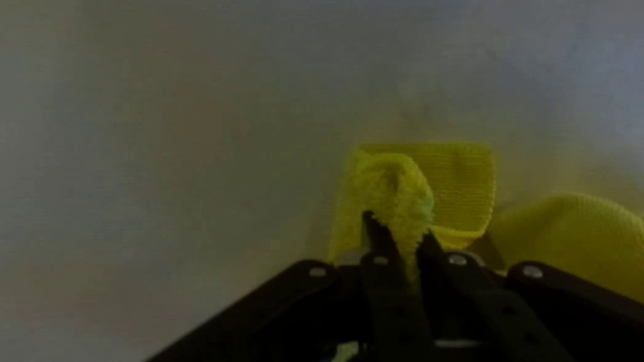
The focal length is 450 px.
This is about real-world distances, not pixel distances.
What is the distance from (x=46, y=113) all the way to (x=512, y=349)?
0.246m

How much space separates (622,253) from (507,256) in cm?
4.9

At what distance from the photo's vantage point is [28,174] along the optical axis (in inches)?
9.89

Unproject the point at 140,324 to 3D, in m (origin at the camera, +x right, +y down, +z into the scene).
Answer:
(-0.111, 0.087, 0.272)

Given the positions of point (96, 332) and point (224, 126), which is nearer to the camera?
point (224, 126)

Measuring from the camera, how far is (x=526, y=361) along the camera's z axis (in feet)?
0.270

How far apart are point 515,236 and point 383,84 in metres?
0.091

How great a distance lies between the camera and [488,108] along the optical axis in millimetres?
202

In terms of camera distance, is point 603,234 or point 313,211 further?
point 313,211

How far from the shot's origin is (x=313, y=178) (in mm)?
225

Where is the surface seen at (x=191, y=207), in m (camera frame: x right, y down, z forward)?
(-0.070, 0.014, 0.241)

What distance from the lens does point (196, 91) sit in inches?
8.67

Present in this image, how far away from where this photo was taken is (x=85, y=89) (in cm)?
22.9

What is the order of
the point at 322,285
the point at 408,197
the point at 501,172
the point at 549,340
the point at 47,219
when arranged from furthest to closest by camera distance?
the point at 47,219 → the point at 501,172 → the point at 408,197 → the point at 322,285 → the point at 549,340

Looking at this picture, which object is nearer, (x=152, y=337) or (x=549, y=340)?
(x=549, y=340)

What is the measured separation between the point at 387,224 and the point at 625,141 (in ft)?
0.398

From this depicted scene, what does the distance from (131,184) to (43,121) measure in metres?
0.057

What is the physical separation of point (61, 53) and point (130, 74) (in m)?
0.038

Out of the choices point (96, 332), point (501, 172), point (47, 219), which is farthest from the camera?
point (96, 332)

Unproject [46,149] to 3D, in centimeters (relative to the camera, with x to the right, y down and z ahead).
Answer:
(-15.1, -1.7, 24.4)

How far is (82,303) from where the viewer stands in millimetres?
274

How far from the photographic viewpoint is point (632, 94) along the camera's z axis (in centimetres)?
19.2

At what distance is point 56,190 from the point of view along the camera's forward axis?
251 mm
